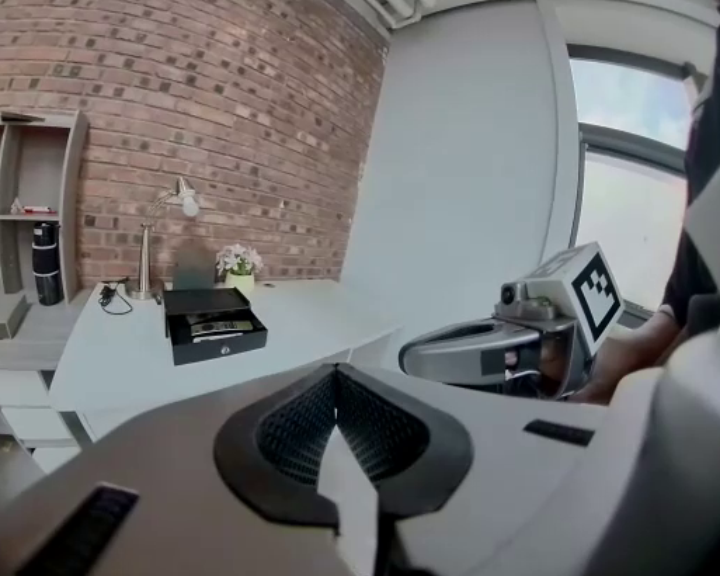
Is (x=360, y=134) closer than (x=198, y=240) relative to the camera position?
No

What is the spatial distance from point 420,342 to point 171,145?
0.971 m

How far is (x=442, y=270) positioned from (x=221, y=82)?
1.316 metres

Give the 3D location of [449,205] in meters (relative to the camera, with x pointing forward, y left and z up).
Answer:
(0.988, -0.458, 0.401)

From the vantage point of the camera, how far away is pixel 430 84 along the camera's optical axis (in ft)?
3.043

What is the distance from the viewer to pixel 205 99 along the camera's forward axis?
496mm

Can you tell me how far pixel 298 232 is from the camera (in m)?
1.075

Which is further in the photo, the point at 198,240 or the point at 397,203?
the point at 397,203

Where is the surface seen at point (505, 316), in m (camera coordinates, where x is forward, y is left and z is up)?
(0.190, -0.142, -0.030)

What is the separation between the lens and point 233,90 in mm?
555

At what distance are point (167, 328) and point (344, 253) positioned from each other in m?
1.128

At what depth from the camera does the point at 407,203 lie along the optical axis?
1.124 meters

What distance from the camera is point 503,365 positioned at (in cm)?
14.1

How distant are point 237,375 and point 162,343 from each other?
0.220m

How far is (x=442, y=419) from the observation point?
0.056m

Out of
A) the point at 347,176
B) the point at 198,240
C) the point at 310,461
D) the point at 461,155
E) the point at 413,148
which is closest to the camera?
the point at 310,461

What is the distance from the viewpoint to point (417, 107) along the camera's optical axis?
39.44 inches

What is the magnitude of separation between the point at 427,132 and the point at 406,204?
437 millimetres

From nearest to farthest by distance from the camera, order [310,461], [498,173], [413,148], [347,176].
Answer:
[310,461] < [498,173] < [413,148] < [347,176]

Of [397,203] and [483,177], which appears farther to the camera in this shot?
[397,203]

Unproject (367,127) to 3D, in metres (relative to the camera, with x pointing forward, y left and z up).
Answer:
(1.163, -0.072, 1.044)

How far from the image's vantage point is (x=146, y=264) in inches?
20.33

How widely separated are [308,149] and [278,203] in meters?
0.329
